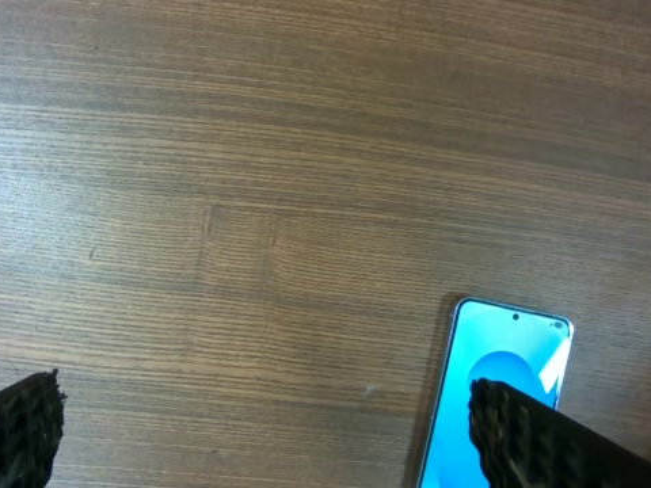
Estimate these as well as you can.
Would lining up on the phone mean heading right? Write 1 for yes and 0 for no.
Answer: 1
Compute the distance along the gripper's forward axis from the finger tips to the phone. Reply in plain English.
Answer: Something like 0.129m.
